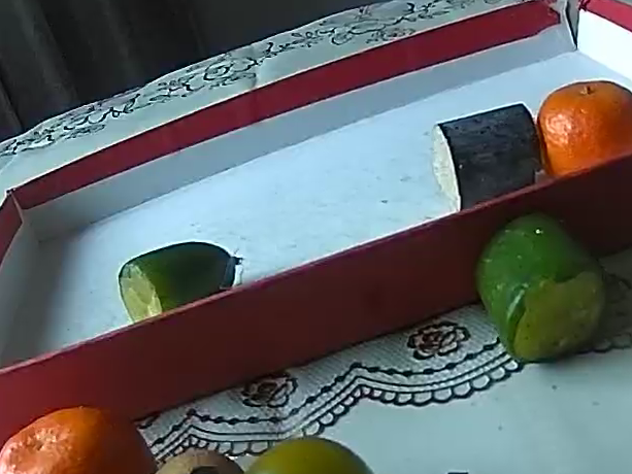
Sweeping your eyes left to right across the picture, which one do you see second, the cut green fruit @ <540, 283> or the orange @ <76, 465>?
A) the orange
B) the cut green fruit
B

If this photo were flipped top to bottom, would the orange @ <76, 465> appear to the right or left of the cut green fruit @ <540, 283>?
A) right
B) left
B

